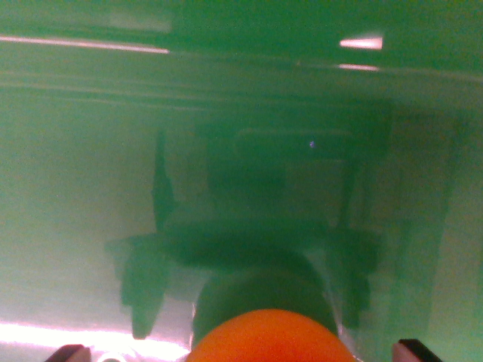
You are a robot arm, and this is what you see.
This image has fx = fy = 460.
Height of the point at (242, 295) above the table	0 mm
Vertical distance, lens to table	163 mm
